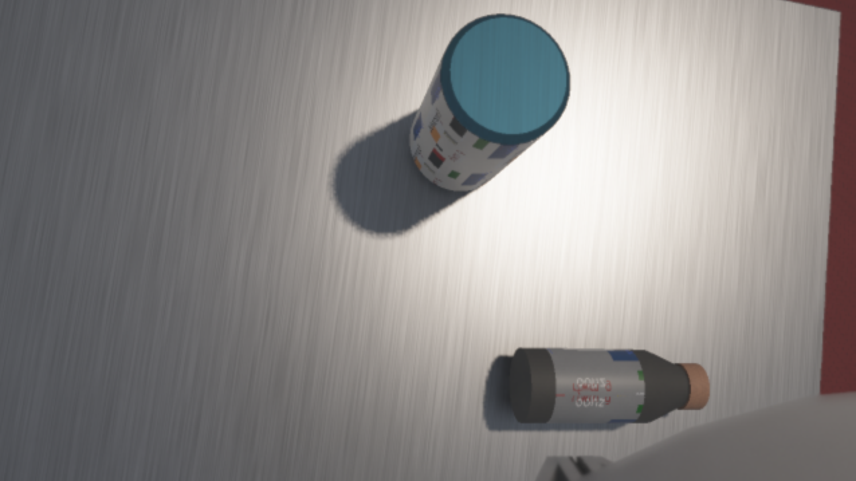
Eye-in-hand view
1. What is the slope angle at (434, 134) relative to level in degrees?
90 degrees
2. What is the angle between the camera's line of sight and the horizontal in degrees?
78 degrees
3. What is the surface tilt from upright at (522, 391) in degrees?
0 degrees
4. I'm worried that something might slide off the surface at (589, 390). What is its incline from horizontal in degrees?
2 degrees
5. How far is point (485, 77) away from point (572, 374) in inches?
7.2in
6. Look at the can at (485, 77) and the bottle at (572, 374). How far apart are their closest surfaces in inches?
4.2in
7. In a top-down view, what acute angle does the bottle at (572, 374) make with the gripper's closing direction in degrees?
2 degrees
